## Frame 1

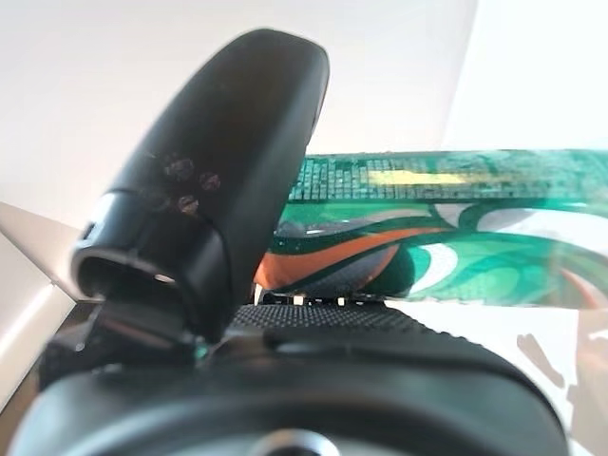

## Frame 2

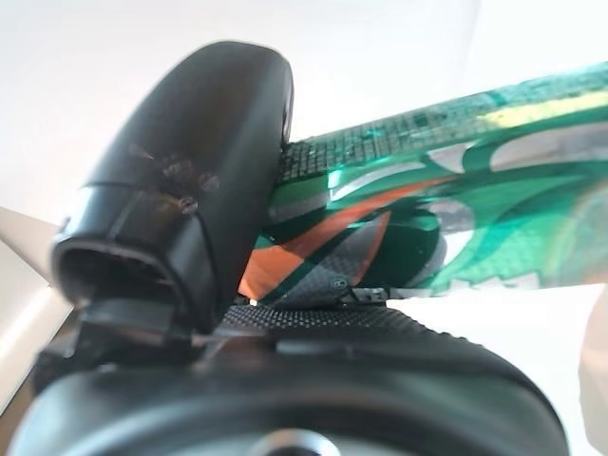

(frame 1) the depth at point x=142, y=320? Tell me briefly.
Looking through the camera, point x=142, y=320 is about 5.3 centimeters away.
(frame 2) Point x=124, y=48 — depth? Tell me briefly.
Point x=124, y=48 is at a depth of 29.5 centimeters.
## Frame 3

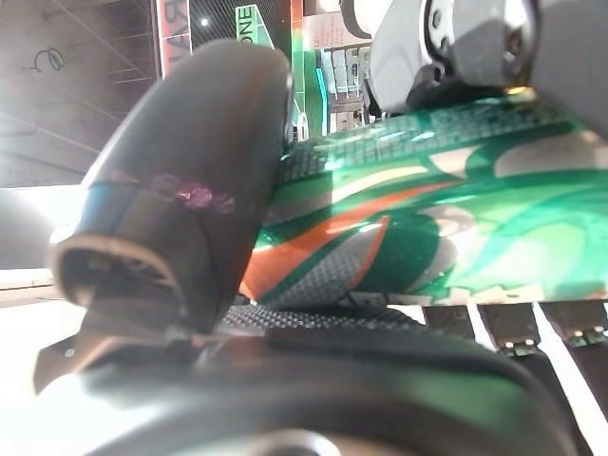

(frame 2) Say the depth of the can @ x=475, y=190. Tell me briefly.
The depth at the can @ x=475, y=190 is 7.1 centimeters.
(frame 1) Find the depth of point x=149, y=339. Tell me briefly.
The z-distance from the camera to point x=149, y=339 is 5.2 centimeters.
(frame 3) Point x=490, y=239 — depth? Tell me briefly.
From the lens, point x=490, y=239 is about 6.0 centimeters away.
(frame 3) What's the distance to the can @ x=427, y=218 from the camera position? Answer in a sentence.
The range from the camera to the can @ x=427, y=218 is 6.0 centimeters.
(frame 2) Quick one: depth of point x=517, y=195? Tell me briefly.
The distance from the camera to point x=517, y=195 is 7.0 centimeters.
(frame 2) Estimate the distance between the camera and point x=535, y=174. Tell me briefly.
The z-distance from the camera to point x=535, y=174 is 6.7 centimeters.
